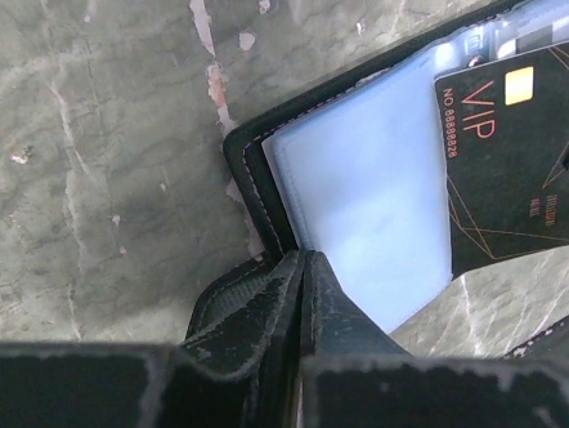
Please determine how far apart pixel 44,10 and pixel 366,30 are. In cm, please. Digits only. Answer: 7.3
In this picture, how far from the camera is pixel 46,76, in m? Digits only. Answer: 0.102
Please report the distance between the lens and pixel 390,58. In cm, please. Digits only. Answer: 13.2
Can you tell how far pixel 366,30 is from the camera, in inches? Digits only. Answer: 5.0
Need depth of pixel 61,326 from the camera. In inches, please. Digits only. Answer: 5.2
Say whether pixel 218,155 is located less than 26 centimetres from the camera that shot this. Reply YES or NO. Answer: YES
